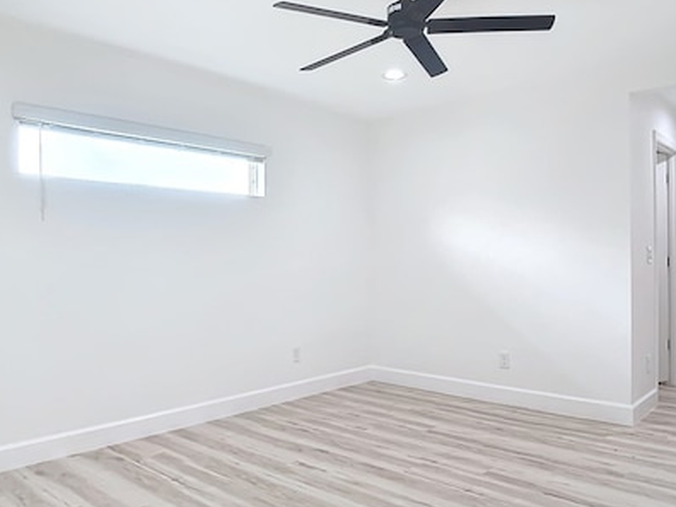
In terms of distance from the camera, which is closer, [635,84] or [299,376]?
[635,84]

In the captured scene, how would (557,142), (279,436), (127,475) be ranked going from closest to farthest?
1. (127,475)
2. (279,436)
3. (557,142)

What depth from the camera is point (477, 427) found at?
3.89 metres

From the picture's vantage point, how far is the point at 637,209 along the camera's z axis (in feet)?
13.6

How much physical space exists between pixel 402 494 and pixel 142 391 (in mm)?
1776

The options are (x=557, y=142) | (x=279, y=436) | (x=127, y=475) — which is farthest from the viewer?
(x=557, y=142)

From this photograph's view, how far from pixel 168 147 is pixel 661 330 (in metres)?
4.49

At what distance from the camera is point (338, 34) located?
3.28 meters

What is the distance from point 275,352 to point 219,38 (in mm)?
2349

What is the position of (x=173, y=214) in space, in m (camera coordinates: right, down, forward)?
(-1.09, -0.26, 3.79)

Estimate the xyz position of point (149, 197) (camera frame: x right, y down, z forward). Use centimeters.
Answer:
(-121, -36, 365)

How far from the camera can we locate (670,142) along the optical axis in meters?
4.90

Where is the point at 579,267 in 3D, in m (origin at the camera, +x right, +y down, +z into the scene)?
(1.71, 0.10, 4.20)

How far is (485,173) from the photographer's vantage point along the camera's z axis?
4668 mm

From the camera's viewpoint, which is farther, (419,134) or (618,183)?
(419,134)

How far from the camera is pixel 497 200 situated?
4.60m

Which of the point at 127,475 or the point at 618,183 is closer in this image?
the point at 127,475

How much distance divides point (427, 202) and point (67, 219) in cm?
290

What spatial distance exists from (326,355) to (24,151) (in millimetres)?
2855

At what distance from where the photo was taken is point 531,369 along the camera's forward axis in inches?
173

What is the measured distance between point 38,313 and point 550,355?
345 cm

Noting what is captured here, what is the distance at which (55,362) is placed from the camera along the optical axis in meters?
3.19

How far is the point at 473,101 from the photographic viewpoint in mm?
4693
